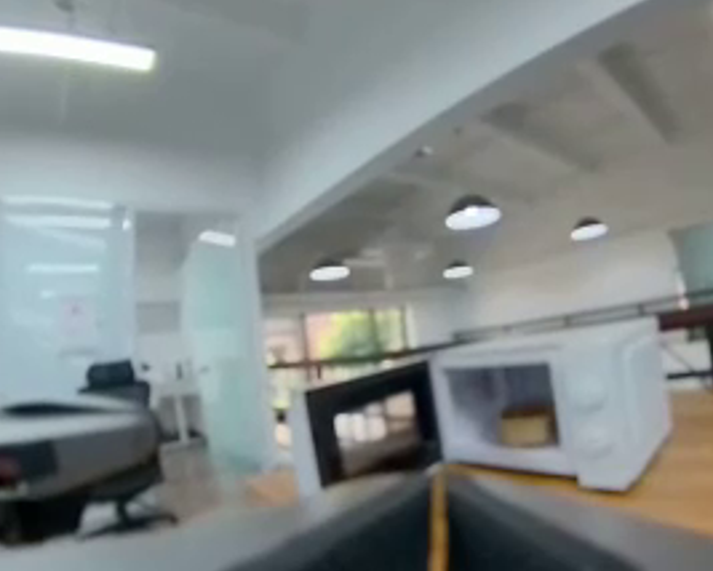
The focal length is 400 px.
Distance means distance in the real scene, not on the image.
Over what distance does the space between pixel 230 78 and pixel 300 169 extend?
143.1 cm

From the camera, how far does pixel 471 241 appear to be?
275.48 inches

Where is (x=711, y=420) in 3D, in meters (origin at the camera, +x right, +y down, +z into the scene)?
(0.771, 0.311, 0.651)

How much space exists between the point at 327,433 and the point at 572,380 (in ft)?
1.326

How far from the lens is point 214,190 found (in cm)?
363.4

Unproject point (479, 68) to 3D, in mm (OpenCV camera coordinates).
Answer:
(561, -1059, 1728)

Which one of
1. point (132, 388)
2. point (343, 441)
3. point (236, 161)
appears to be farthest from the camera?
point (236, 161)

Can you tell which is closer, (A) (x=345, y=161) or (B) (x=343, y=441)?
(B) (x=343, y=441)

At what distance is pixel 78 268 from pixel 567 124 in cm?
578.5

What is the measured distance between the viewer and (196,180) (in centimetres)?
355.4

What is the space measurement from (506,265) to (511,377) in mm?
6047

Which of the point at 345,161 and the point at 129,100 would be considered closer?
the point at 345,161

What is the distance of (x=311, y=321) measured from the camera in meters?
6.576

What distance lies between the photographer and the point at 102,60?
211.1 cm

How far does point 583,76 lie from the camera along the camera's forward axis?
3817 millimetres

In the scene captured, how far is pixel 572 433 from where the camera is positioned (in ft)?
1.885

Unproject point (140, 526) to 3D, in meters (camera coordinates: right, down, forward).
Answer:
(-1.440, 1.527, 2.299)

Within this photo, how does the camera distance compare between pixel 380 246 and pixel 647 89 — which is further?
pixel 380 246

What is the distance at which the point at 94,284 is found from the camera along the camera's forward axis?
9.829 ft

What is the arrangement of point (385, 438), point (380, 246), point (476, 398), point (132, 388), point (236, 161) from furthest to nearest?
point (380, 246) → point (236, 161) → point (132, 388) → point (476, 398) → point (385, 438)

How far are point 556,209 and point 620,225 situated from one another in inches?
42.80

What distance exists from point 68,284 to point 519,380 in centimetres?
328.3

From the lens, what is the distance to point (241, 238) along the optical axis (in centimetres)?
371.9
